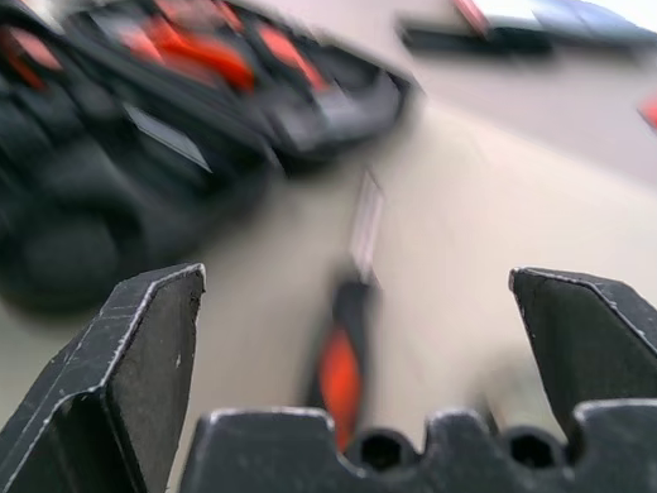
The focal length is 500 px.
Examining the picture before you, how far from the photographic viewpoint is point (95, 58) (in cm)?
30.0

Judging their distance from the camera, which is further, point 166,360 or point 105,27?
point 105,27

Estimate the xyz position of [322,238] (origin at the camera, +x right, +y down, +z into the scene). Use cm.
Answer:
(-0.3, -0.4, 25.0)

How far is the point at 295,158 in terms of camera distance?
274 mm

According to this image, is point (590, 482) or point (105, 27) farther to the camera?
point (105, 27)

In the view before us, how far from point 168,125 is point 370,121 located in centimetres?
11.4

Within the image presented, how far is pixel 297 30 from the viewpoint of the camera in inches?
15.06

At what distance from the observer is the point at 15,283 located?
17.7cm

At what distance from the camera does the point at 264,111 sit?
0.945 ft

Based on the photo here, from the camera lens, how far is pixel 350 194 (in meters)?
0.282

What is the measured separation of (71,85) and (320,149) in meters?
0.145

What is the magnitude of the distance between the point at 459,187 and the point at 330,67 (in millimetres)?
125

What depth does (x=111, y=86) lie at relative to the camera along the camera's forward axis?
0.940 feet

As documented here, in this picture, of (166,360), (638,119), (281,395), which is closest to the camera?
(166,360)

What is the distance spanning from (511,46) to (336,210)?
35.8 centimetres

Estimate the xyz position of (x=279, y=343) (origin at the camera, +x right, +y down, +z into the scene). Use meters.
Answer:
(-0.019, 0.039, 0.200)

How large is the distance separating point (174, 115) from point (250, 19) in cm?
14.3

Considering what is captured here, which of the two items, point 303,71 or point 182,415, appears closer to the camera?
point 182,415

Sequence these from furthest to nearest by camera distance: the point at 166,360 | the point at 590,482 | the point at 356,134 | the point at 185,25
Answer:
the point at 185,25 > the point at 356,134 > the point at 166,360 > the point at 590,482

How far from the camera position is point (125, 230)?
0.677 feet

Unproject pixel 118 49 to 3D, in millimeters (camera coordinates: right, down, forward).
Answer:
(-130, -122, 311)

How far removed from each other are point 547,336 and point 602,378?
18 mm

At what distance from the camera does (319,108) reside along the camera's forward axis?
0.301m
